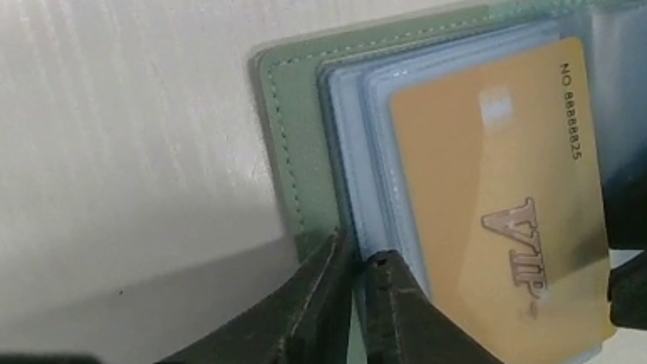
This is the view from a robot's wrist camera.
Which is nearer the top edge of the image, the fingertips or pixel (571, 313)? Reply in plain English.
The fingertips are nearer the top of the image than pixel (571, 313).
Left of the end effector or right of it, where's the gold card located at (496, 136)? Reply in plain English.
Relative to the gripper, the gold card located at (496, 136) is on the right.
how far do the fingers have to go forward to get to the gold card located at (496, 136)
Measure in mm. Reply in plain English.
Depth-wise, along the approach, the gold card located at (496, 136) lies in front of the fingers by 27 millimetres.
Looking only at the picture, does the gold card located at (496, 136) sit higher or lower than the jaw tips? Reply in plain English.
In the picture, the gold card located at (496, 136) appears higher than the jaw tips.
